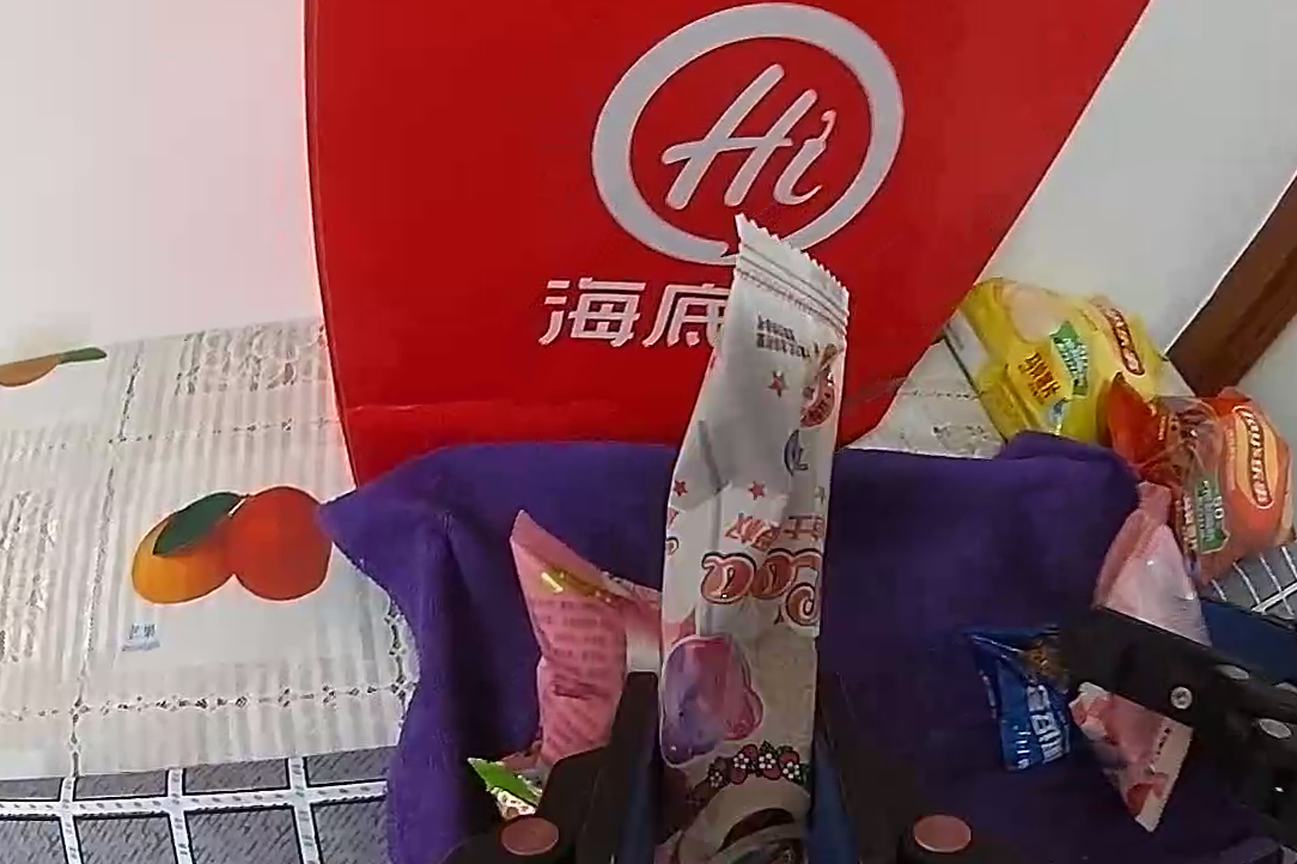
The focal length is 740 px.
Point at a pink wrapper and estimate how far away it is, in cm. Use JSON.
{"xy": [746, 533], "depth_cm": 9.5}
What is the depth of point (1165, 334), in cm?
59.9
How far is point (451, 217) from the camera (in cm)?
16.9
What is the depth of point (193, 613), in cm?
20.5
